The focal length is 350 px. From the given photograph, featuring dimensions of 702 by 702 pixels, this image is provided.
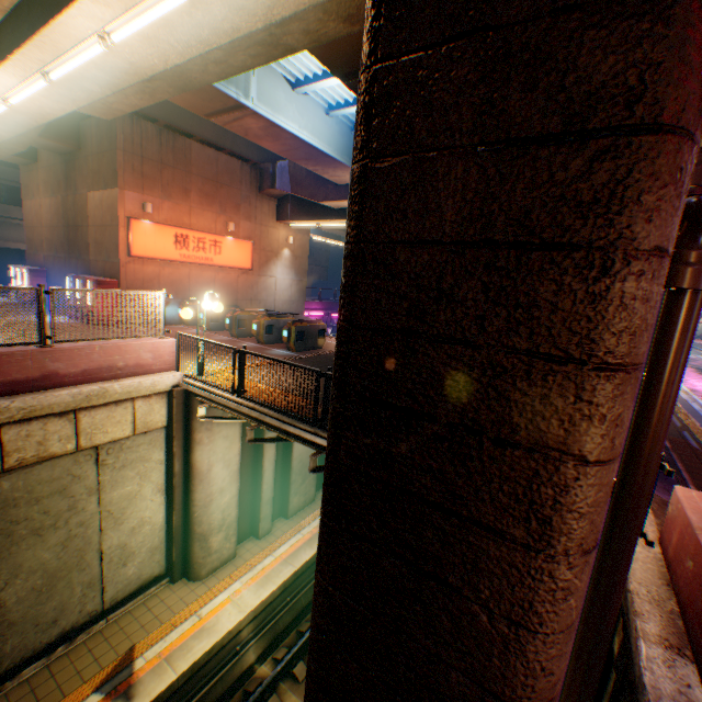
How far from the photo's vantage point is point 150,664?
8.16 meters

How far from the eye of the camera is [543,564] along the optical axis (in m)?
1.46

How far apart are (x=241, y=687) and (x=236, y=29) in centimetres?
1375

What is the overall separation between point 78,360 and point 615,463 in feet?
31.0

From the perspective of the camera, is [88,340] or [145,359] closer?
[88,340]

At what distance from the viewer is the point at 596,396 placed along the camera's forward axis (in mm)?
1314

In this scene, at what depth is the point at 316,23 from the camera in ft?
18.2

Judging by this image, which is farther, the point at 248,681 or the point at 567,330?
the point at 248,681

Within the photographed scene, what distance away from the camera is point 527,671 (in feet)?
5.09

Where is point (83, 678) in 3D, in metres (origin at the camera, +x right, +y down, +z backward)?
(-5.89, 7.23, -7.75)

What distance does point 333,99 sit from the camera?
1259 centimetres

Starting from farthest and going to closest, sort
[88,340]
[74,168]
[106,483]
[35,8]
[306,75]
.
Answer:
[74,168]
[306,75]
[106,483]
[88,340]
[35,8]

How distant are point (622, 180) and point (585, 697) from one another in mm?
3663

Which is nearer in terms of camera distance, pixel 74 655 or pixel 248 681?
pixel 74 655

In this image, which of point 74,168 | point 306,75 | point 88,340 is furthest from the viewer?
point 74,168

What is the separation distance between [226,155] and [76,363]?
669 inches

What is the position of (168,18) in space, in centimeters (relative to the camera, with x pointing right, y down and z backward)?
(-253, -461, -486)

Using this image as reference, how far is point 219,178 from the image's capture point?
18.2m

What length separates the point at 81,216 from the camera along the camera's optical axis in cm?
1686

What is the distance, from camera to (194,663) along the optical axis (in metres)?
8.34

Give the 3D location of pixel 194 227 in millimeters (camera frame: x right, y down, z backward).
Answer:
(-7842, -6191, -17609)

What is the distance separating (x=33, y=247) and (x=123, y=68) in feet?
68.5

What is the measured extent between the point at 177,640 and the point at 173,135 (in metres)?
18.9
